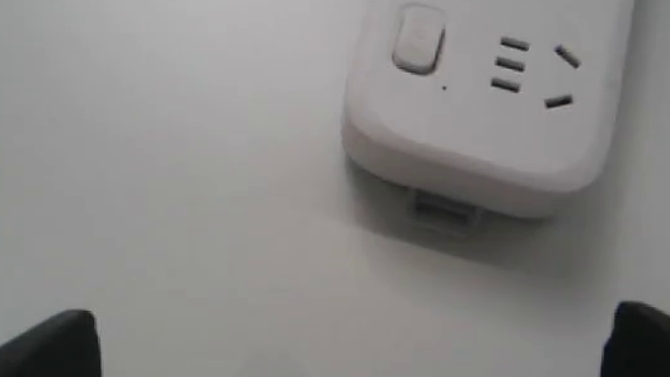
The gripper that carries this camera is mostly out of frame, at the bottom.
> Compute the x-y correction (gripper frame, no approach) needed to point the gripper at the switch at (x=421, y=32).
right by 1.7 centimeters; up by 5.8 centimeters
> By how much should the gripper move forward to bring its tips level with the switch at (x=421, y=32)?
around 6.6 centimeters
